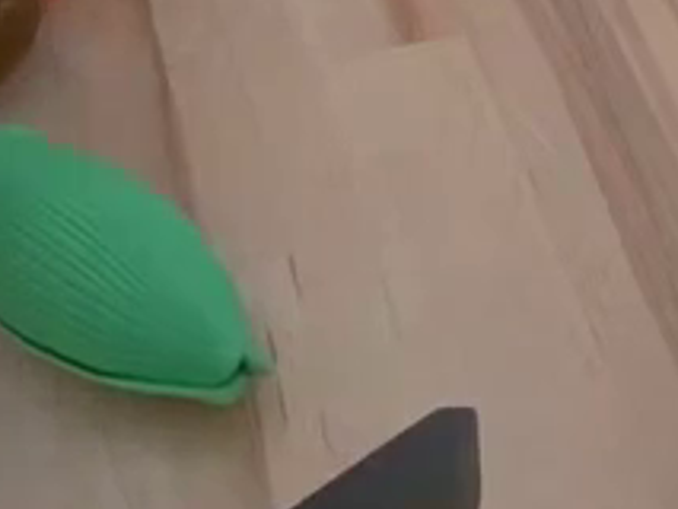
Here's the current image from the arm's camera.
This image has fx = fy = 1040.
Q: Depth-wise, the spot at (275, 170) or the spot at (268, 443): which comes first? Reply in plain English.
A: The spot at (268, 443) is closest.
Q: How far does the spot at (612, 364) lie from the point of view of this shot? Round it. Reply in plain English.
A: 27 cm or so.
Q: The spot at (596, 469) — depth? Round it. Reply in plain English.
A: I'd estimate 26 cm.
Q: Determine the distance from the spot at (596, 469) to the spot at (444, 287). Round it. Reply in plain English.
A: Just about 7 cm.
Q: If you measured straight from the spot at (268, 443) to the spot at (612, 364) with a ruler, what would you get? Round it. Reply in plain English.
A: Approximately 9 cm.
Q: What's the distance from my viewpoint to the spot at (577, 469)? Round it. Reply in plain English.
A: It's 26 cm away.
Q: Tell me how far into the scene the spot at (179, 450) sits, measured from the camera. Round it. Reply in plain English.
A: Depth: 27 cm.
